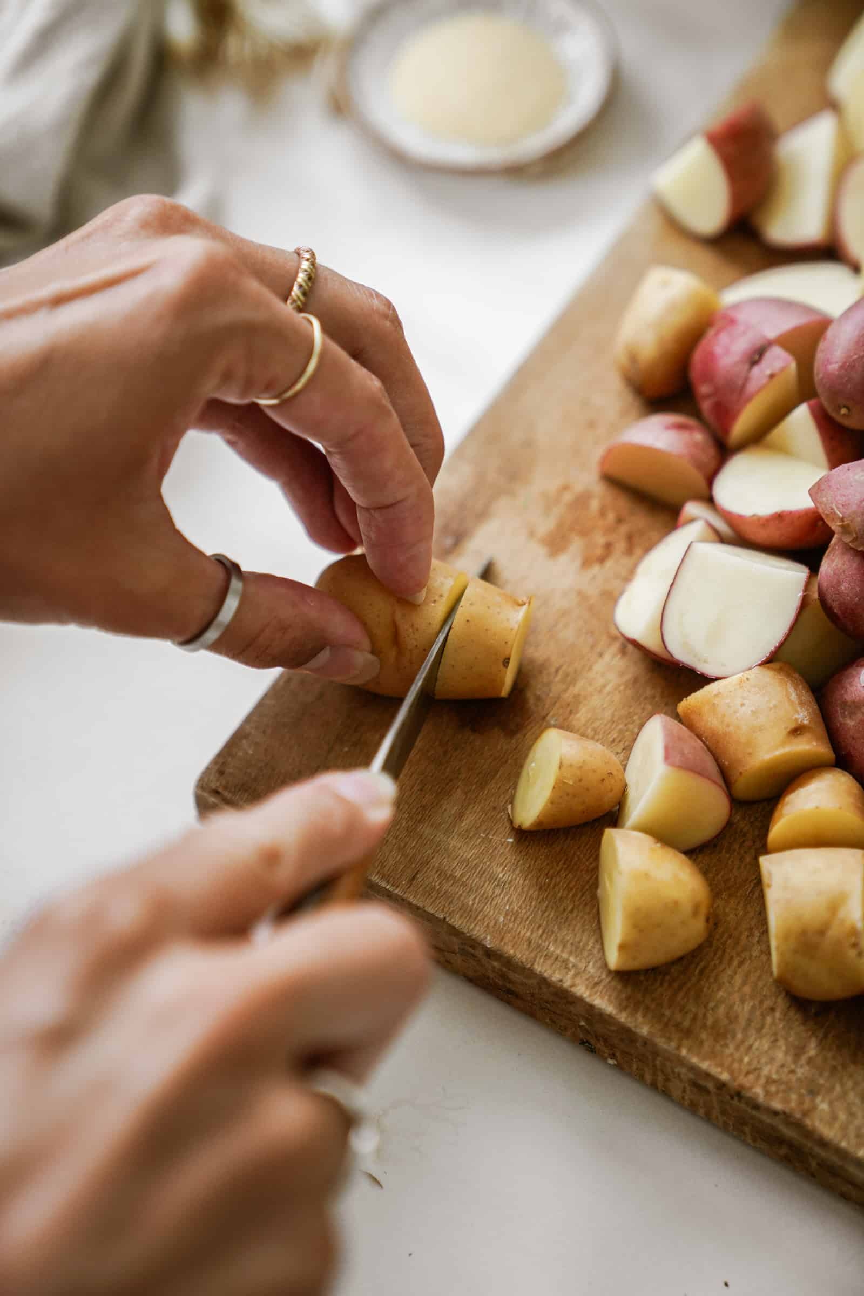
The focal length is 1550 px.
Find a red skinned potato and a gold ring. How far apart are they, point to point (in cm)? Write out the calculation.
Red skinned potato: at (804, 184), depth ~ 47.0 cm
Gold ring: at (306, 370), depth ~ 32.2 cm
Offset in the image plane ~ 16.2 cm
Depth offset = 47.0 - 32.2 = 14.8 cm
Straight-line distance = sqrt(offset in the image plane**2 + depth offset**2) = sqrt(16.2**2 + 14.8**2) = 21.9 cm
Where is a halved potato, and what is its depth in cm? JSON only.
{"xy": [649, 902], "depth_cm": 33.5}
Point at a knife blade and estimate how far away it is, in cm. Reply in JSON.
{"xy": [391, 758], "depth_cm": 33.7}
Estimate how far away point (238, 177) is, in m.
0.55
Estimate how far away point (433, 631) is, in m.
0.37
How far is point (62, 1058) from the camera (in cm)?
24.2
